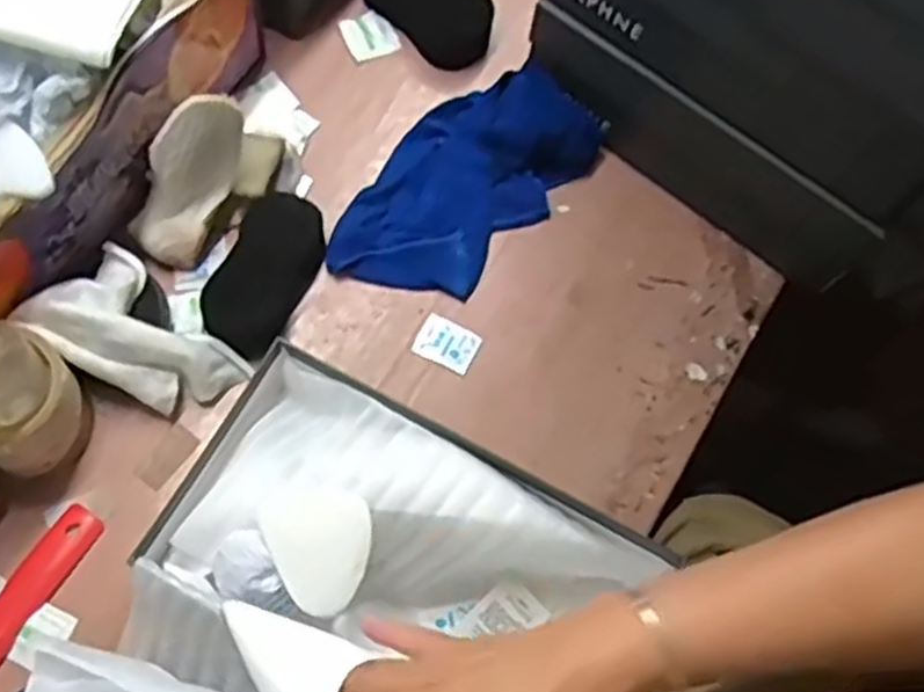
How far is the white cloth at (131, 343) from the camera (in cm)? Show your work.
Endpoints: (12, 314), (251, 374)
True size: about 18.1 cm
Apparent size = sqrt((251 - 12)^2 + (374 - 314)^2) = 246 px
Focal length: about 890 px
Distance from the camera = focal length * true size / apparent size = 890 * 18.1 / 246 = 65.5 cm
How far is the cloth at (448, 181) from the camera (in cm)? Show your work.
Endpoints: (542, 67), (336, 276)
True size: about 23.4 cm
Apparent size = sqrt((542 - 336)^2 + (276 - 67)^2) = 293 px
Distance from the camera = focal length * true size / apparent size = 890 * 23.4 / 293 = 71.1 cm
